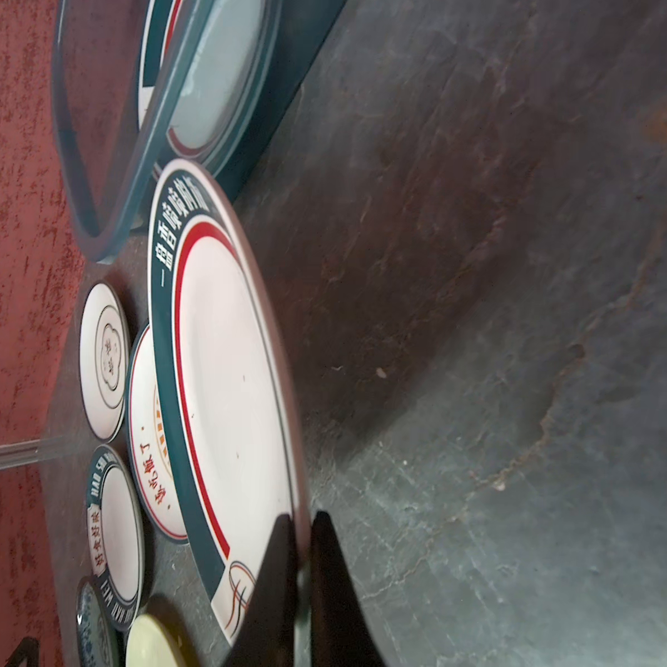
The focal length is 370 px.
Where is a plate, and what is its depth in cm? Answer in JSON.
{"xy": [149, 452], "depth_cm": 37.1}
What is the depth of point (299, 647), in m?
0.066
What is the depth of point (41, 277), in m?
0.590
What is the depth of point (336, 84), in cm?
20.6
